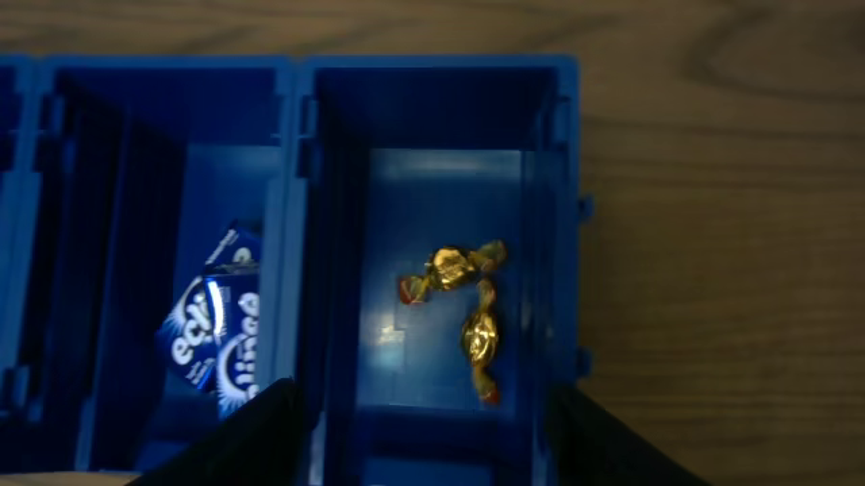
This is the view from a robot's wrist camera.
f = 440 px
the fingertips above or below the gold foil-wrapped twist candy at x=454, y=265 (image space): below
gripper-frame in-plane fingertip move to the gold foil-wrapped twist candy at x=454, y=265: right 0.4in; down 1.4in
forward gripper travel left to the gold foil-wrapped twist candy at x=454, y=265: 4.4in
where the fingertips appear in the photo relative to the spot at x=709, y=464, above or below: above
